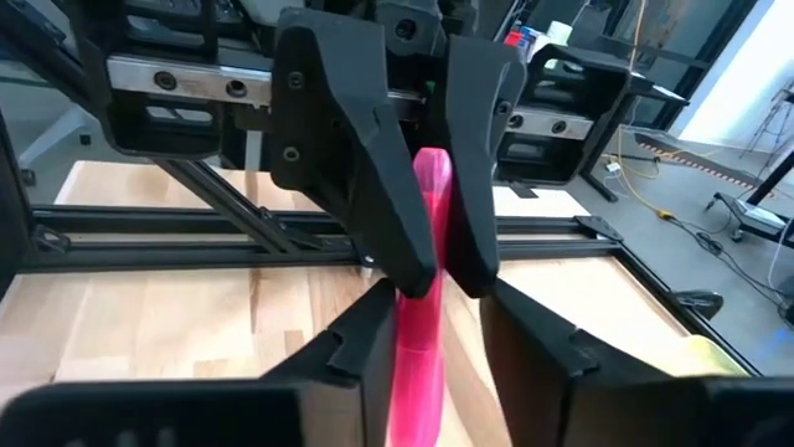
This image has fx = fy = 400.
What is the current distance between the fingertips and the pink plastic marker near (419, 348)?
I'd put it at 1.6 cm.

